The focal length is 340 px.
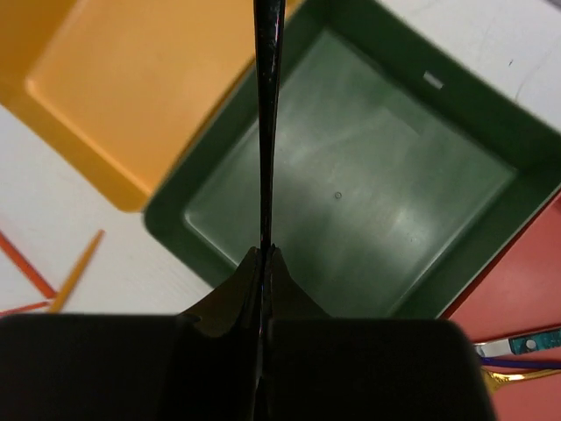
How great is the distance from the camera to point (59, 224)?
0.954ft

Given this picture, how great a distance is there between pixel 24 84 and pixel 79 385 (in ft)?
1.15

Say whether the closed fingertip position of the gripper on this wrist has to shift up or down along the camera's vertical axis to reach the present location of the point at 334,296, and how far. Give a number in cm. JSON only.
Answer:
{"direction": "down", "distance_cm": 4.5}

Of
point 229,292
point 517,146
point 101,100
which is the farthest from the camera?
point 101,100

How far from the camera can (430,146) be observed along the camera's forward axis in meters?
0.25

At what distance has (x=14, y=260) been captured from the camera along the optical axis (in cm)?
29.6

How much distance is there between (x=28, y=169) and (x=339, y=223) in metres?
0.27

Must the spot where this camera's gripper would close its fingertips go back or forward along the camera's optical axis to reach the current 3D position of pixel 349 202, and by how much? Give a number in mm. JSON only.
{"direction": "forward", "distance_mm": 111}

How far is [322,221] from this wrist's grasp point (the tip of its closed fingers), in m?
0.12

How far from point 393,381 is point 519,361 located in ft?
0.94

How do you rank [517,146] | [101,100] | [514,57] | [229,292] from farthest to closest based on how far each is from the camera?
[101,100] > [514,57] > [517,146] > [229,292]

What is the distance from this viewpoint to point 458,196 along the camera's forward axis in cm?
25.0

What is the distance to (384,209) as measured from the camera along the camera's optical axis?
0.843 ft

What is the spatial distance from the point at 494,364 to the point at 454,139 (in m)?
0.17

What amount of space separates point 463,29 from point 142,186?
0.27m

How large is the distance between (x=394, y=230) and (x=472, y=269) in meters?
0.07

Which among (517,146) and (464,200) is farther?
(464,200)

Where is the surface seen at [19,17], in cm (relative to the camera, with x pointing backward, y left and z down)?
(-25.8, 19.8, -15.0)

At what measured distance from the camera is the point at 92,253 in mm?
287

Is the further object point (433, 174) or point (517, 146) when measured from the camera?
point (433, 174)

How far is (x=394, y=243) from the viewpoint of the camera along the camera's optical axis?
25.6cm

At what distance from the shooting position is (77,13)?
284 mm

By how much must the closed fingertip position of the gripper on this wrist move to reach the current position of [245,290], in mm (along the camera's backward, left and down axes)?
(56, 3, 4)

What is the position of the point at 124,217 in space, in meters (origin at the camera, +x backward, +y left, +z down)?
(-0.283, 0.129, 0.002)

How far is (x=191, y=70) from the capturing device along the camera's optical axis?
27.2 centimetres

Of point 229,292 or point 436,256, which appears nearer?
point 229,292

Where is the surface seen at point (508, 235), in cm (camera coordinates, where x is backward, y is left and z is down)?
(-19.5, -13.1, 1.1)
